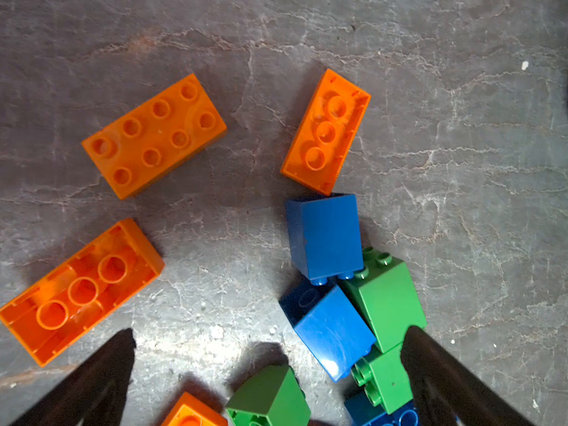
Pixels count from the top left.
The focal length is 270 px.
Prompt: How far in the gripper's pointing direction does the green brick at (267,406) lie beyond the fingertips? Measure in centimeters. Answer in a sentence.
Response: The fingertips would draw level with the green brick at (267,406) after a forward move of 1.8 cm.

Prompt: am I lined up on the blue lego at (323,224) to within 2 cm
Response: No

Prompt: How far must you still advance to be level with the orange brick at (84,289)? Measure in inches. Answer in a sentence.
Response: Measured along the approach axis, the fingertips are short of the orange brick at (84,289) by 1.5 in.

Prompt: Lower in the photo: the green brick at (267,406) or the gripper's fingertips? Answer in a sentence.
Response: The green brick at (267,406) is lower in the photo.

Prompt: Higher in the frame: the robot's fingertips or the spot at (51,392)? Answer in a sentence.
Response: In the frame, the robot's fingertips appear higher than the spot at (51,392).

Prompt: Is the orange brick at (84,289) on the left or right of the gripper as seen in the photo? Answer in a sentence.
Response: Compared with the jaws, the orange brick at (84,289) is off to the left.

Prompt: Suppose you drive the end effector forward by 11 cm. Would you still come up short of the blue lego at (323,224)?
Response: No

